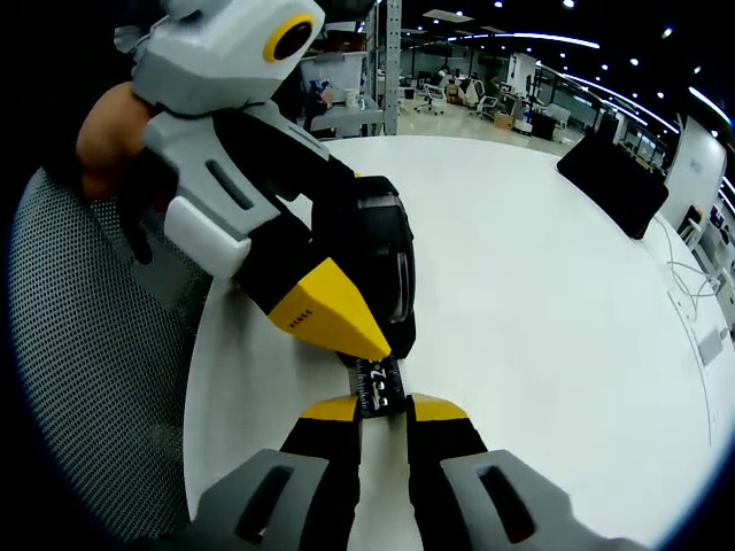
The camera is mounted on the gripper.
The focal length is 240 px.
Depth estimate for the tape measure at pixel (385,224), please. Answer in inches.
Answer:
3.8 in
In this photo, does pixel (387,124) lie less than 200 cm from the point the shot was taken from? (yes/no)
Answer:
Yes
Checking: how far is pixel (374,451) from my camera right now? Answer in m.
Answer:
0.105 m
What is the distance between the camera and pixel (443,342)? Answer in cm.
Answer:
14.6 cm
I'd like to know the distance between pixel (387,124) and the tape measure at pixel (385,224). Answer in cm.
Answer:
91.3 cm
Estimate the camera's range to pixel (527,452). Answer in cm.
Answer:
9.5 cm
